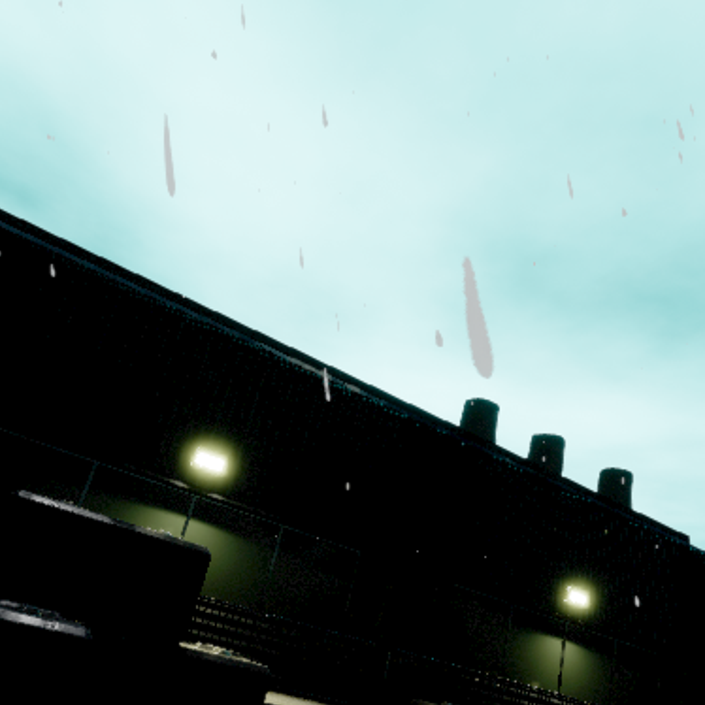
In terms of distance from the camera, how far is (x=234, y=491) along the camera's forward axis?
905 centimetres

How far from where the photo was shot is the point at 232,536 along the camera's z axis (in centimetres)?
892

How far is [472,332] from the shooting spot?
0.59 meters

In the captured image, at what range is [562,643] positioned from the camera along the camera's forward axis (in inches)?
450
